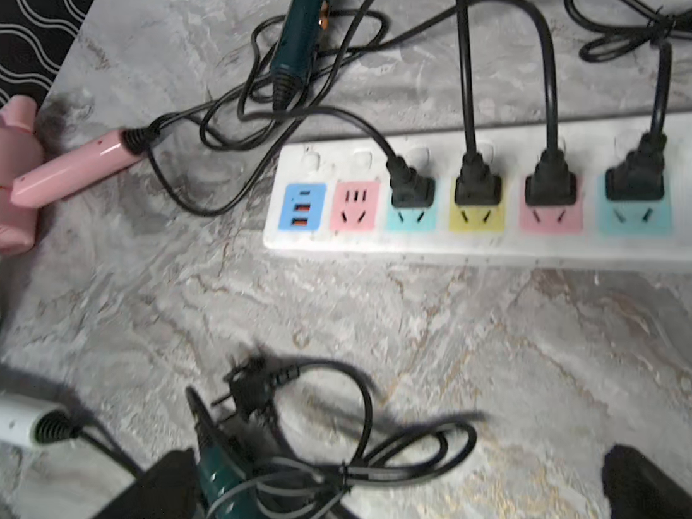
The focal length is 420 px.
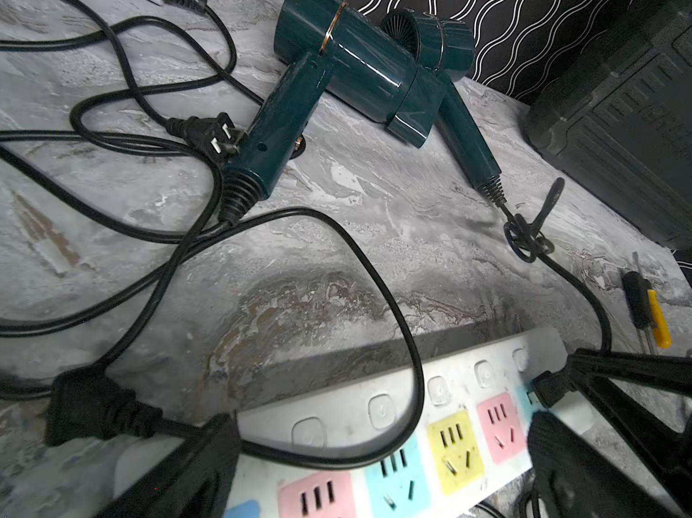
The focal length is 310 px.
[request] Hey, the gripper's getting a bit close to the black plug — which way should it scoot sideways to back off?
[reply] right
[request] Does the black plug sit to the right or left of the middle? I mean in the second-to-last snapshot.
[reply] right
